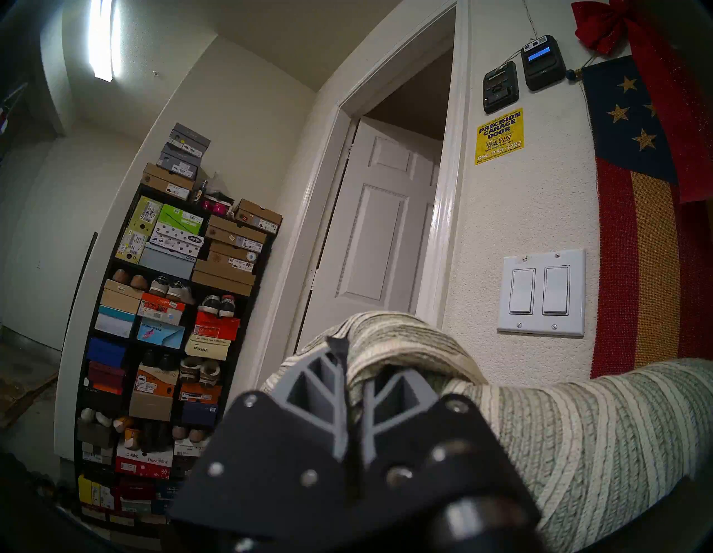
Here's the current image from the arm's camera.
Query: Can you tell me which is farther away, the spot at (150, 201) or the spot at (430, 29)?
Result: spot at (150, 201)
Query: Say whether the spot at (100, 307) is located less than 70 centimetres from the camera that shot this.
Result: Nope
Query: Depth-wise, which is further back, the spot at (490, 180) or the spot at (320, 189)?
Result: spot at (320, 189)
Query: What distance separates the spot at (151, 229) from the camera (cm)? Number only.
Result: 118.0
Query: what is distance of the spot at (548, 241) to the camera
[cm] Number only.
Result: 35.8
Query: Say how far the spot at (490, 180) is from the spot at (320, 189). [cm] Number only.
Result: 97.5
